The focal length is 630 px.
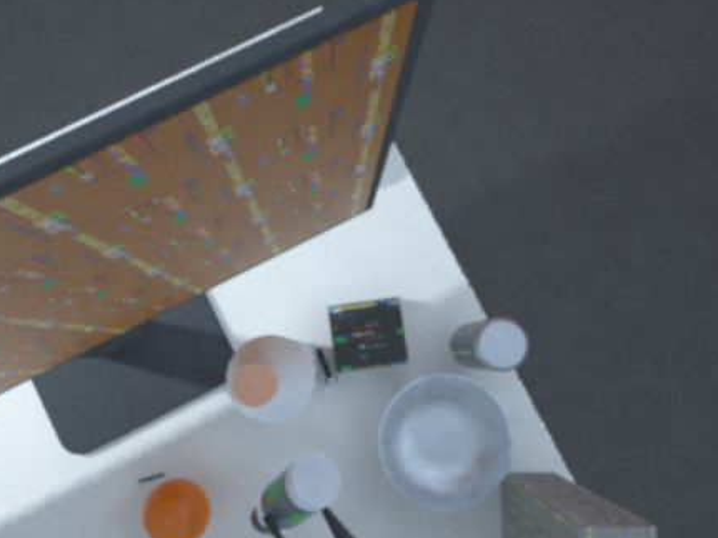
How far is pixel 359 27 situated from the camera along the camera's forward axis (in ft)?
0.785

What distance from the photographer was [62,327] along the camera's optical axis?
17.53 inches

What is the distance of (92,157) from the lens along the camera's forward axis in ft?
0.753

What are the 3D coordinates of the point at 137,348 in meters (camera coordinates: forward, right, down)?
(0.716, -0.254, 0.092)

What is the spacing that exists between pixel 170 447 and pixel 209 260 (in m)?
0.333

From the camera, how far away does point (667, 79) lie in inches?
68.20

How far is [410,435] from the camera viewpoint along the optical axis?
72.3cm

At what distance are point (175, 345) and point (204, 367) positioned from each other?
0.041 meters

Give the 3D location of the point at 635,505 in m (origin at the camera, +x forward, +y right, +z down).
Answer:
(1.582, 0.687, 0.588)

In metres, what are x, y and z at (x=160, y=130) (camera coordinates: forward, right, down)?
(0.237, -0.075, -0.052)

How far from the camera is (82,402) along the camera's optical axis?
0.705 m

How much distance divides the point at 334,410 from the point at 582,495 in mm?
275

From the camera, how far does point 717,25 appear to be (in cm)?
175.9

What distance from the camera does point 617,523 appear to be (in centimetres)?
51.1

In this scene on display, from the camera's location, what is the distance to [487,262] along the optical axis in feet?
5.397

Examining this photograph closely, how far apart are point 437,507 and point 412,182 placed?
37.2 centimetres
